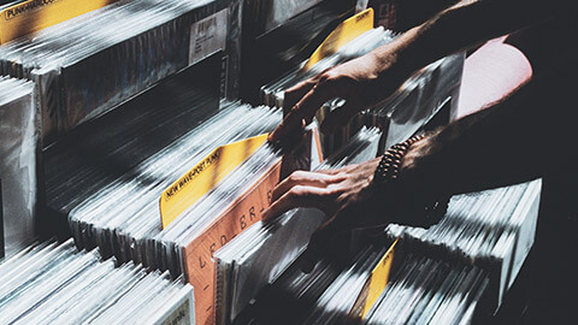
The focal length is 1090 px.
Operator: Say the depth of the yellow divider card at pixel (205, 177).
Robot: 2.32 metres
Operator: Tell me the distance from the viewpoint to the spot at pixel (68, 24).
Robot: 2.35 metres
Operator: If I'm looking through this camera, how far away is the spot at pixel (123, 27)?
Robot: 2.38 metres
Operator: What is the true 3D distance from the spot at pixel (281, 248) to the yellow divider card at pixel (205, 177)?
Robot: 0.24 metres
